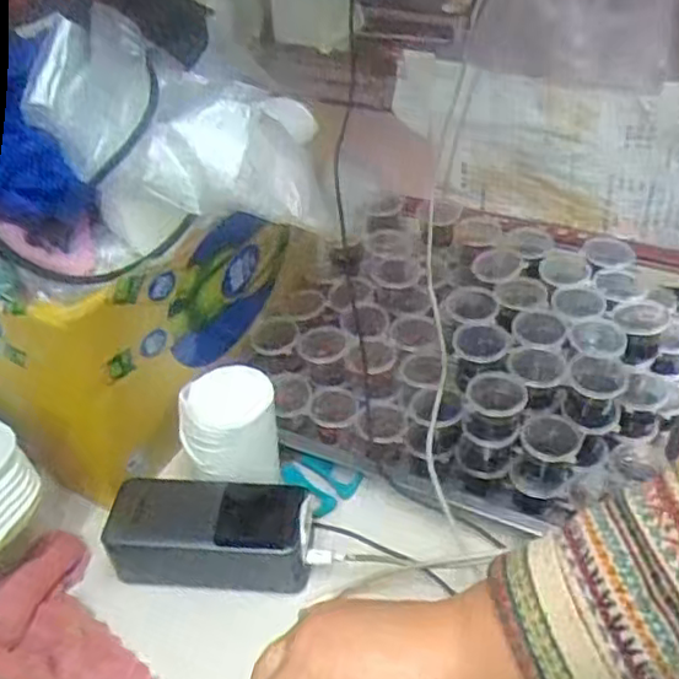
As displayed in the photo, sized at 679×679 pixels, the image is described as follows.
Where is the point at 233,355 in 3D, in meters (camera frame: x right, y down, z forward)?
(-0.081, 0.012, 0.588)

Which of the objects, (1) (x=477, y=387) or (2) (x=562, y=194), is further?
(2) (x=562, y=194)

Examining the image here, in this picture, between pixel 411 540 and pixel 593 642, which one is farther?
pixel 411 540

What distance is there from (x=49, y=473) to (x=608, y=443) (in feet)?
1.31

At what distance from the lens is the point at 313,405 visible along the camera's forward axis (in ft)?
1.98

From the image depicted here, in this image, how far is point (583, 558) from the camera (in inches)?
12.35

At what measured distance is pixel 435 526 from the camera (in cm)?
52.5

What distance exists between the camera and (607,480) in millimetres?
525

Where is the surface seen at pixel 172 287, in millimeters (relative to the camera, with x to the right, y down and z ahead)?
(-101, -31, 466)

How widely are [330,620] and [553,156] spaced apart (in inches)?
17.34

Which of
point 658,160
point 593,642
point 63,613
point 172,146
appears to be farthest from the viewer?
point 658,160

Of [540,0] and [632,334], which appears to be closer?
[632,334]

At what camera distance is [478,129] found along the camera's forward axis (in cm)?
64.0

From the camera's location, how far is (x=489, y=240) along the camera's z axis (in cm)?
64.3

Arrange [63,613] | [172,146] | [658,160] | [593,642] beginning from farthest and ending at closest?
[658,160] > [63,613] > [172,146] > [593,642]

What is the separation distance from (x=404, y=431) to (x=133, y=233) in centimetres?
23.5

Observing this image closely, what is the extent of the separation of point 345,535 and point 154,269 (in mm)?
227

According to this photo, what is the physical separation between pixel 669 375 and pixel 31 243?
0.47 meters

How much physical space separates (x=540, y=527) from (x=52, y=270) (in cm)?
35.7

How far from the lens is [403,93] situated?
641 mm

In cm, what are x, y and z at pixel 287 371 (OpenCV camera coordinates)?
(-4.0, 2.5, 59.7)

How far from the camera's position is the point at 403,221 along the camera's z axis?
0.68m

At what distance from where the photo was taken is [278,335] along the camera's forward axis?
0.61 metres
